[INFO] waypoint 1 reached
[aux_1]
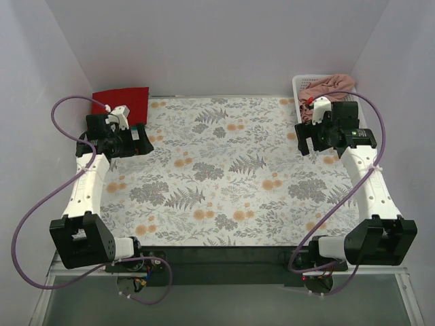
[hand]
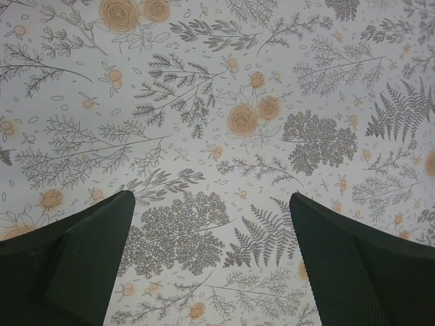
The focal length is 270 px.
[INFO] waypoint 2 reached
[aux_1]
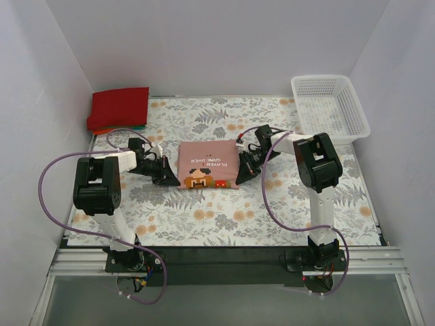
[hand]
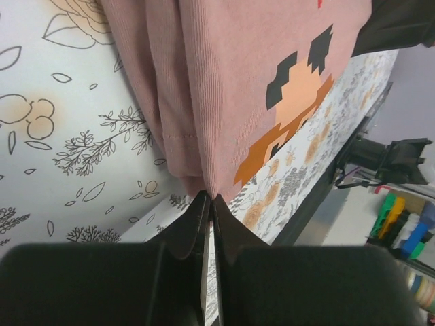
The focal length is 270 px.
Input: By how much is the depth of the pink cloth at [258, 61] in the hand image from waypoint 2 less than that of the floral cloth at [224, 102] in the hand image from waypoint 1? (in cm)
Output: 20.7 centimeters.
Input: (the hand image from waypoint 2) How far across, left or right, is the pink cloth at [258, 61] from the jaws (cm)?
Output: Right by 2.2 centimeters.
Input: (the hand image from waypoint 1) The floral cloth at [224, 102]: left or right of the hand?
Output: Right.
